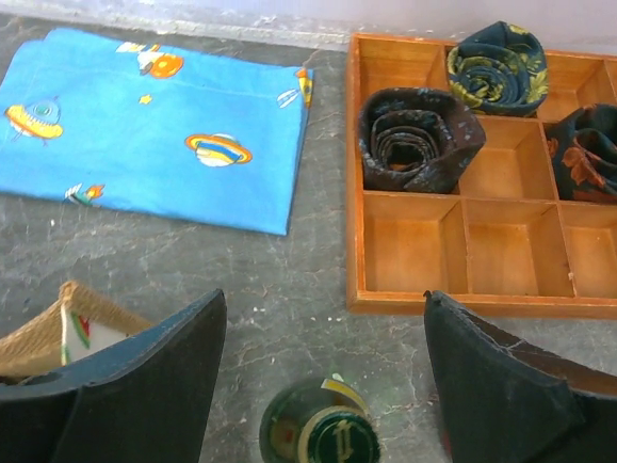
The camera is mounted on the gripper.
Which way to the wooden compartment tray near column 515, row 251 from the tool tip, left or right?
Right.
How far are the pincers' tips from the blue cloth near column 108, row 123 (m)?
About 0.33 metres.
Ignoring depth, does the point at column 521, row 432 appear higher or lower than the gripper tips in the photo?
Lower.
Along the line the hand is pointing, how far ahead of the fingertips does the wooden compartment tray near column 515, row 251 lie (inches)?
About 6 inches.
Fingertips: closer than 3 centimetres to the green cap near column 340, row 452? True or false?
False.
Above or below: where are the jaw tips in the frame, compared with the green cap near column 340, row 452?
Above.
